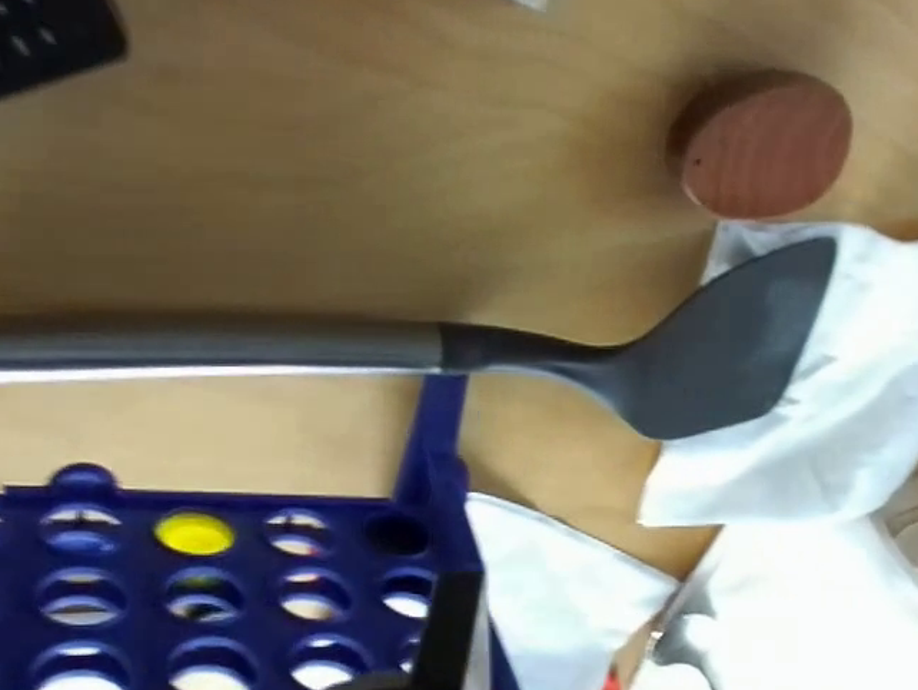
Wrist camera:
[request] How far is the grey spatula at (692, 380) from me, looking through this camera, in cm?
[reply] approx. 44.3 centimeters
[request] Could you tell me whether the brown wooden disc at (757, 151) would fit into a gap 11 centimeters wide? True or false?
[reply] true
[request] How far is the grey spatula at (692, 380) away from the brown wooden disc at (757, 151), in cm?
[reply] approx. 9.9 centimeters
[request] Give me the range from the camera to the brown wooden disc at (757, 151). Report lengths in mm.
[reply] approx. 387 millimeters
